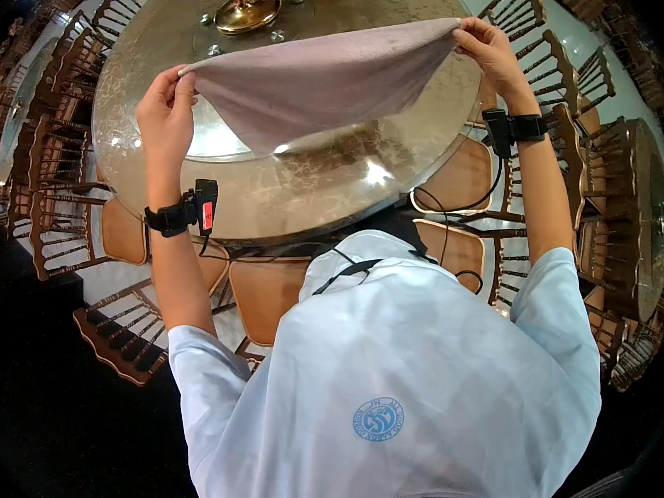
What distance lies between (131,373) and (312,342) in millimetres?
674

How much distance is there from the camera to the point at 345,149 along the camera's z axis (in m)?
0.598

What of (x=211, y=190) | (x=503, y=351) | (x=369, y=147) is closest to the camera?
(x=503, y=351)

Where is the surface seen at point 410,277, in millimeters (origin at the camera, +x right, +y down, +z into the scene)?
(108, 40, 341)

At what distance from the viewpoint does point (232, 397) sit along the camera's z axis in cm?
23.5

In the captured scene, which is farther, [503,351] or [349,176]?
[349,176]

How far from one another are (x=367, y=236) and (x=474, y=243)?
644 millimetres

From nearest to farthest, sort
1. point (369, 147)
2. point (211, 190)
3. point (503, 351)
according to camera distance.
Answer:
point (503, 351) < point (211, 190) < point (369, 147)

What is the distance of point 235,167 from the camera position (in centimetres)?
61.4

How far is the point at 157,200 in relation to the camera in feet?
0.744

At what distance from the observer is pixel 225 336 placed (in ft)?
4.204

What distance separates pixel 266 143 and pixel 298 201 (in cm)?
18.5

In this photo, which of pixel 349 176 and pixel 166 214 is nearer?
pixel 166 214

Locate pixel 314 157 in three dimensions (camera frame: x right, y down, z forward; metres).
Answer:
(-0.043, -0.228, 0.605)

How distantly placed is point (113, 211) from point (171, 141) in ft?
3.451

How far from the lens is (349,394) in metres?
0.225

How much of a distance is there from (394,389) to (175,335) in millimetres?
261

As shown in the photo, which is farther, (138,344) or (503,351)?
(138,344)

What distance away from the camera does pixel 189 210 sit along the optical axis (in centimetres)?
26.7

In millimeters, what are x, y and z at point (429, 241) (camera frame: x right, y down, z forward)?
(348, -26, 869)

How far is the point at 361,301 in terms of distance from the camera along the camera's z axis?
31.5cm

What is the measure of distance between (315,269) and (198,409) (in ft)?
1.247

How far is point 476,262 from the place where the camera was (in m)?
0.934
